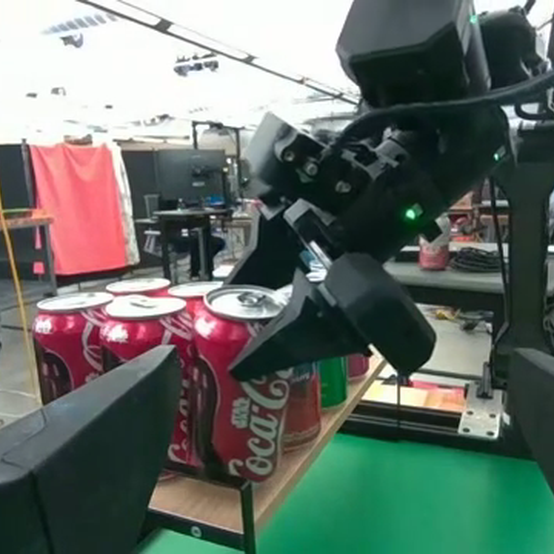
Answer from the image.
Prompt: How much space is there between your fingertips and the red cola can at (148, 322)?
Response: 0.246 metres

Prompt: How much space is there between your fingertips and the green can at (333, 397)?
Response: 0.349 metres

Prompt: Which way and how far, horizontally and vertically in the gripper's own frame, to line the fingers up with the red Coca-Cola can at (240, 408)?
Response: left by 0.047 metres, then down by 0.118 metres

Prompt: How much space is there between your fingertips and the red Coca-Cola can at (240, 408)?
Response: 0.203 metres

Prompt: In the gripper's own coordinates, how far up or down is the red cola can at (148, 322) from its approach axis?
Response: down by 0.082 metres

